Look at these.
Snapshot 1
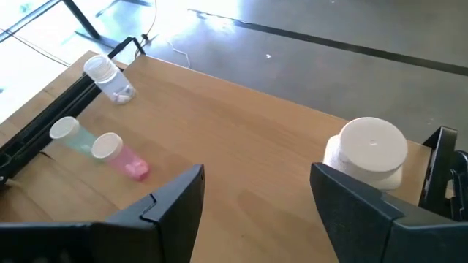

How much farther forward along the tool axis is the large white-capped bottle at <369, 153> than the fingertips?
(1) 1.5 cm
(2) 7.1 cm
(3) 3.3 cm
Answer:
(3) 3.3 cm
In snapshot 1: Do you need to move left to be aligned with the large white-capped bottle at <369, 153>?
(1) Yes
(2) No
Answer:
(2) No
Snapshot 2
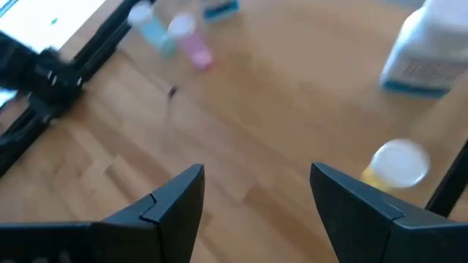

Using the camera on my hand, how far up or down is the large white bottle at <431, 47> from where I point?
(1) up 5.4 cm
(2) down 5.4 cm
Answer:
(1) up 5.4 cm
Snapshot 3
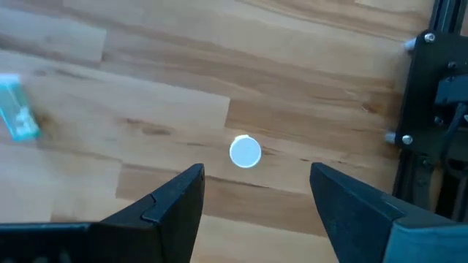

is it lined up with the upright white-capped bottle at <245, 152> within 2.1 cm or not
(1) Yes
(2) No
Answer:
(2) No
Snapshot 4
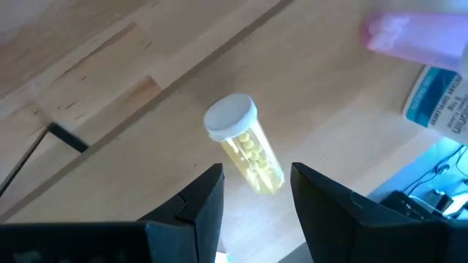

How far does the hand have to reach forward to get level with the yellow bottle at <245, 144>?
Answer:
0.6 cm
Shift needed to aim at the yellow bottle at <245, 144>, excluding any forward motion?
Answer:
left 0.7 cm, then up 1.1 cm
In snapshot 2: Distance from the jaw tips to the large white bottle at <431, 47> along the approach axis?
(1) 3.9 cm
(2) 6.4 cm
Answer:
(2) 6.4 cm
